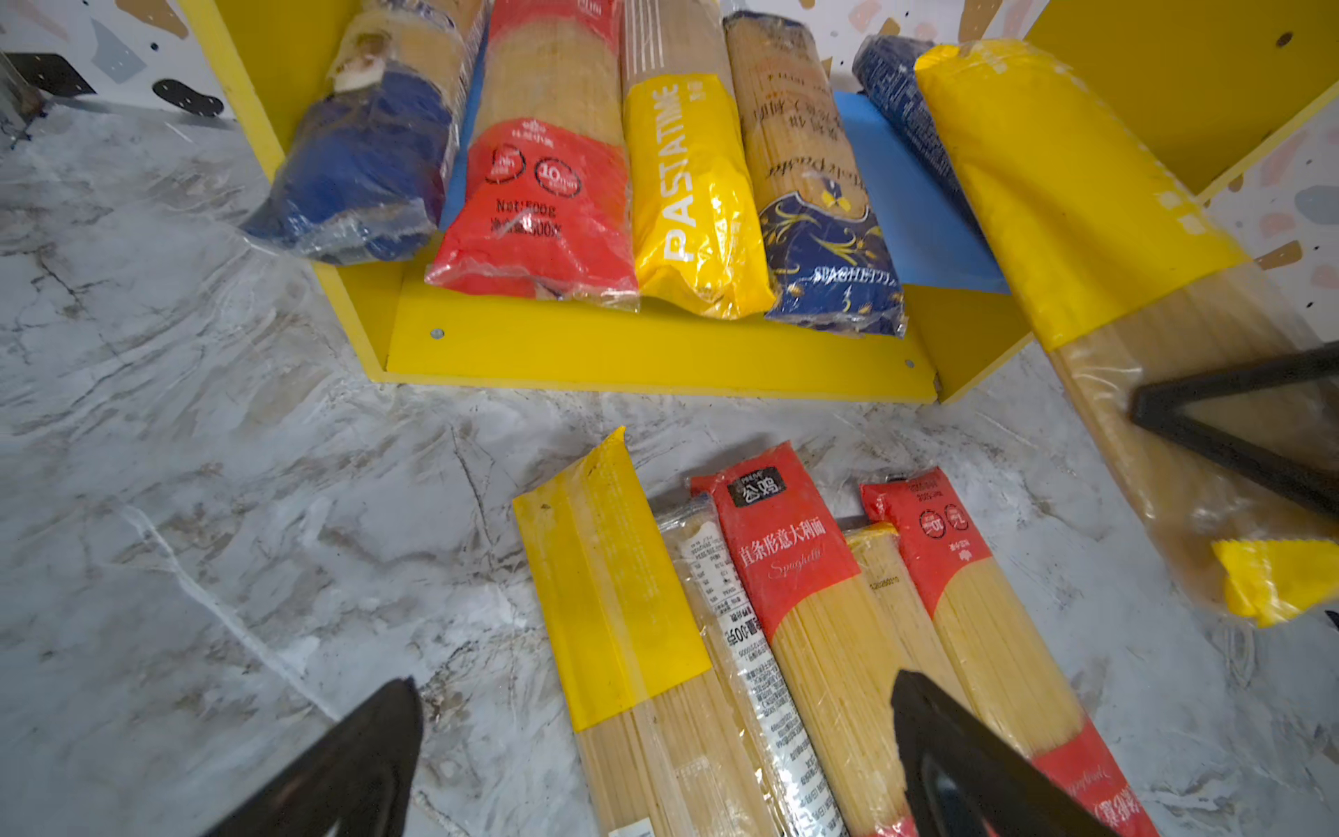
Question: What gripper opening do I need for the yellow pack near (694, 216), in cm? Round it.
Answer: 6 centimeters

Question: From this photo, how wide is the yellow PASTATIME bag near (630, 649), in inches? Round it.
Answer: 3 inches

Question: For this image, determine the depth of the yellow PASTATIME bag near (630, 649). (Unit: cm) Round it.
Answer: 26 centimeters

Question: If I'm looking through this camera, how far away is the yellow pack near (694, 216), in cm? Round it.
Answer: 22 centimeters

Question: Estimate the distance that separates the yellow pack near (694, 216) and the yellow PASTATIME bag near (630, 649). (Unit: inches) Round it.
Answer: 8 inches

